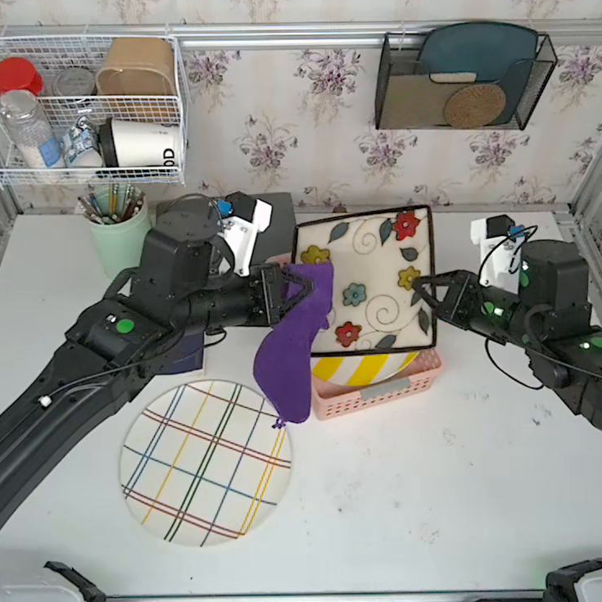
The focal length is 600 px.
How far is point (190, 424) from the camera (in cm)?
92.7
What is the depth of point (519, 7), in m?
0.963
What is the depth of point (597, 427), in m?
0.556
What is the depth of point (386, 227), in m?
0.858
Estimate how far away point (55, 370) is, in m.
0.494
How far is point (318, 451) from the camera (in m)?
0.906
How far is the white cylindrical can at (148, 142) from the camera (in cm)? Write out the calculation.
Real span ~ 11.2 cm
Endpoints: (113, 142), (183, 142)
Span in pixels = 183 - 113 = 70 px
Depth = focal length * real span / span in pixels = 600 * 11.2 / 70 = 96.0 cm
